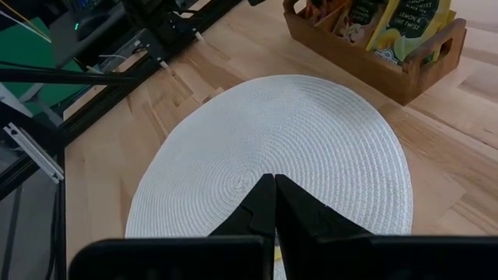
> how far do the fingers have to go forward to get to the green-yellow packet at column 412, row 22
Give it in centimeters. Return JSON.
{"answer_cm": 20.7}
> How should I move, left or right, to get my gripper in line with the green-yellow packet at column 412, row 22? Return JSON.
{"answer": "right"}
